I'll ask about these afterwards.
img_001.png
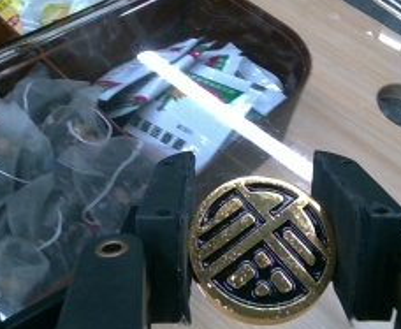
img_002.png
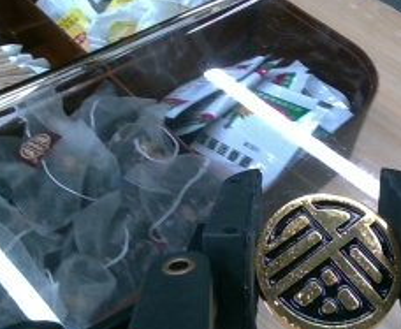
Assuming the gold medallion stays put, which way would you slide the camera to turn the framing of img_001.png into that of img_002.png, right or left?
left
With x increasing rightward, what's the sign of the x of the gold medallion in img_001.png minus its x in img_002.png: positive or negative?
negative
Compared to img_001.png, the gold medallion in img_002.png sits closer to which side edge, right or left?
right
